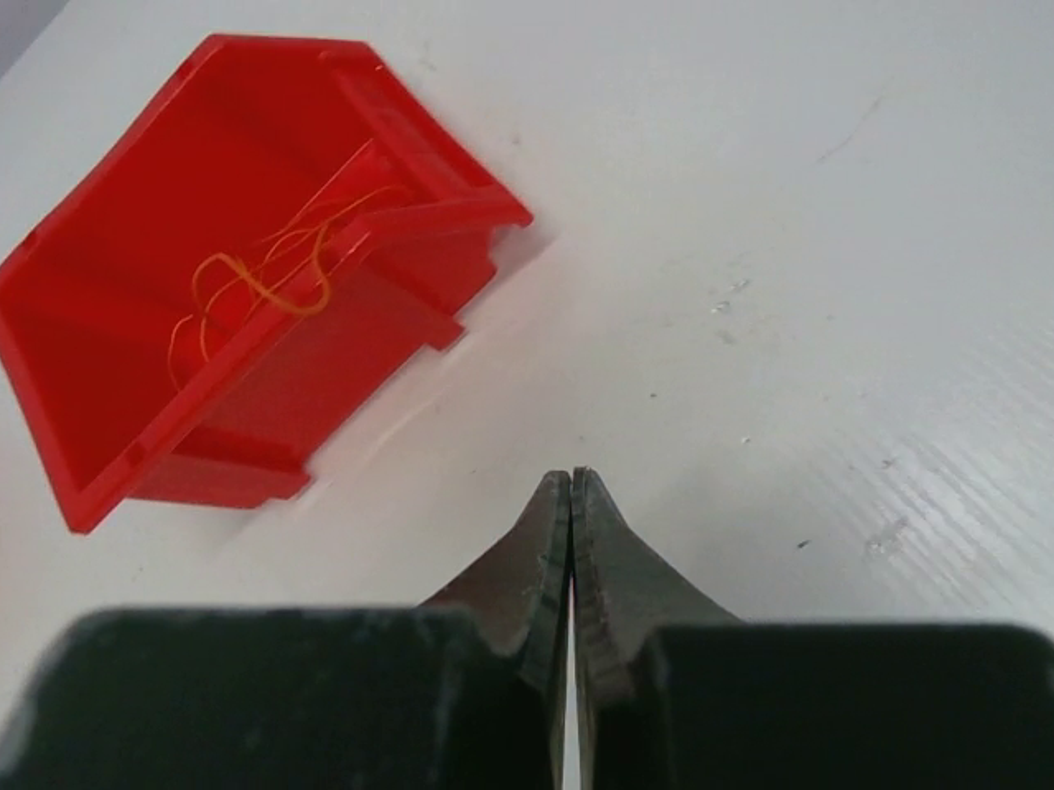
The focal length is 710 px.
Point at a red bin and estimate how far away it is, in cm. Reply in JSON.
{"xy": [261, 255], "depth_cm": 32.6}
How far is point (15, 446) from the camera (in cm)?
36.5
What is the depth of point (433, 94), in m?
0.320
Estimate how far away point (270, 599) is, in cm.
29.1
